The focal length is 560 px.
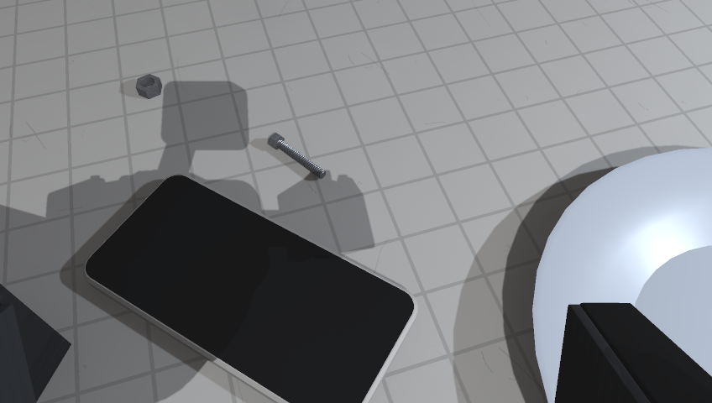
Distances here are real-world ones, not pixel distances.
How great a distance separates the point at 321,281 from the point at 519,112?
0.526ft

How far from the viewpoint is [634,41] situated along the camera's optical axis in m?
0.365

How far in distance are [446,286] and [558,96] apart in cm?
14.8

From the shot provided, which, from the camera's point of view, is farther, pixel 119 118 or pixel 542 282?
pixel 119 118

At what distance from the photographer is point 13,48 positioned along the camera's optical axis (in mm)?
358

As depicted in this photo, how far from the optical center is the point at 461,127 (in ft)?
1.057

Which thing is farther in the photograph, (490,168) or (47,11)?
(47,11)

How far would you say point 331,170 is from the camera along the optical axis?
0.998 ft

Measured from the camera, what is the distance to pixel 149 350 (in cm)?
24.7

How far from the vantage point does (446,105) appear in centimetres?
33.2

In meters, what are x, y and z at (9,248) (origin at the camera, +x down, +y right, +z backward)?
(0.023, -0.171, -0.276)

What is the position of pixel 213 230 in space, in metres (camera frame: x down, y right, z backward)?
(0.014, -0.069, -0.273)

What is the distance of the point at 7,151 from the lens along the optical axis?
310 mm

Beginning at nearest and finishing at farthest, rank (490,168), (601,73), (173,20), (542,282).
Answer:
1. (542,282)
2. (490,168)
3. (601,73)
4. (173,20)

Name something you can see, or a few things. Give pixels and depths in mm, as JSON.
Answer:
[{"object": "nut", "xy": [149, 82], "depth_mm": 337}, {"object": "bolt", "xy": [295, 154], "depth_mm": 303}, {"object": "phone", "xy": [253, 295], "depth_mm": 253}]

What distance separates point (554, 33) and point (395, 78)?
4.54 inches

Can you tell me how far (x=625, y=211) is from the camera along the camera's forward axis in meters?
0.272

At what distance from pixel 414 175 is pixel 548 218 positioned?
0.238ft
